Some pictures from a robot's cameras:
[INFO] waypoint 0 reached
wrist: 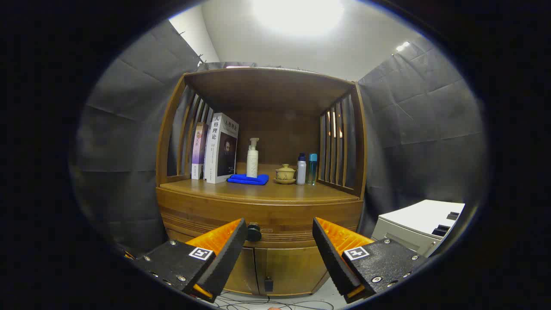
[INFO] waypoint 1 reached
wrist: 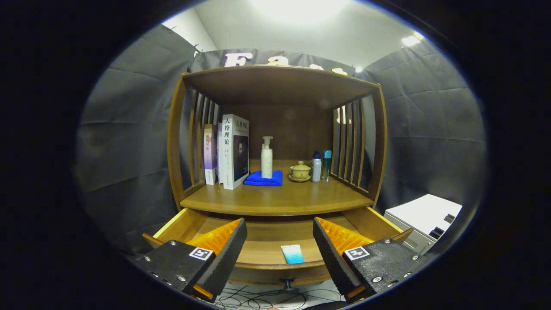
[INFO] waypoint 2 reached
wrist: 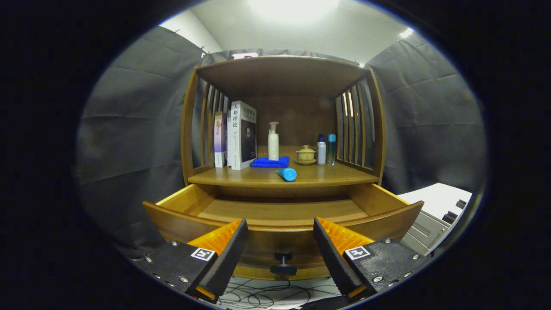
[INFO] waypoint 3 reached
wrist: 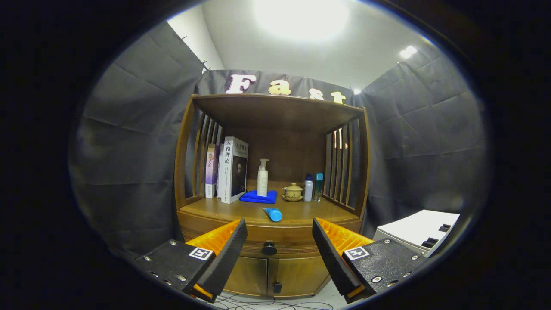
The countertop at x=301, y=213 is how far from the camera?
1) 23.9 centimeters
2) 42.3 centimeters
2

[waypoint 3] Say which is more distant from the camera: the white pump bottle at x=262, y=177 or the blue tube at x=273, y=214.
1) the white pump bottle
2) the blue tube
1

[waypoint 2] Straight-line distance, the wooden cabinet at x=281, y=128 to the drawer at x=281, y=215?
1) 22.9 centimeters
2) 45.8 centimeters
2

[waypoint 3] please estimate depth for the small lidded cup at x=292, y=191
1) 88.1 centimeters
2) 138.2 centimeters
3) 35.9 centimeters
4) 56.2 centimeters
4

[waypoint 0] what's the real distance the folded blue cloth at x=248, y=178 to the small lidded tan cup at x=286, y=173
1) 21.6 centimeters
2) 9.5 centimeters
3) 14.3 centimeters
3

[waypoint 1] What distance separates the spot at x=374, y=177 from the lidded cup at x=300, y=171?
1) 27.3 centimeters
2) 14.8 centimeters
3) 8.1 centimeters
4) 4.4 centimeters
1

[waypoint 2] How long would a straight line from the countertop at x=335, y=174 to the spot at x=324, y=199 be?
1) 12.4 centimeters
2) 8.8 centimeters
1

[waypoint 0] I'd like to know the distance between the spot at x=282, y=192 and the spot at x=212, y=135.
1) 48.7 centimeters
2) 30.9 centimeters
2

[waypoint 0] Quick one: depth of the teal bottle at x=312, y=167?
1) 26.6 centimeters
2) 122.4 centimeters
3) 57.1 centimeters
3

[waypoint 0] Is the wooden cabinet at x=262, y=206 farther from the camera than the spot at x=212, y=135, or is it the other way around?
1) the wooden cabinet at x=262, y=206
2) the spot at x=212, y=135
2

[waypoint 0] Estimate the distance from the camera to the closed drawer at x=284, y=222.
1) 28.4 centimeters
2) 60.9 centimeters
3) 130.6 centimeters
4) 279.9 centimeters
1

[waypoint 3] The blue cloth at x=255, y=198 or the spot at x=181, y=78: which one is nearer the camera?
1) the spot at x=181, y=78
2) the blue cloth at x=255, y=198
2

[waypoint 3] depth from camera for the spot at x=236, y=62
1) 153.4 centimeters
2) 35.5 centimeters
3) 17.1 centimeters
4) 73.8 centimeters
1

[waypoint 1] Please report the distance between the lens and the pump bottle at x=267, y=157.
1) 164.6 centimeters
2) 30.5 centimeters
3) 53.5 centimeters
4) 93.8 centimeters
3

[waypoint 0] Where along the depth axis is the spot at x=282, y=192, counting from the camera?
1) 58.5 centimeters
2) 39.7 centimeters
2

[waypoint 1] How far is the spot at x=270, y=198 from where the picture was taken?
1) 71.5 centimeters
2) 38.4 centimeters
2

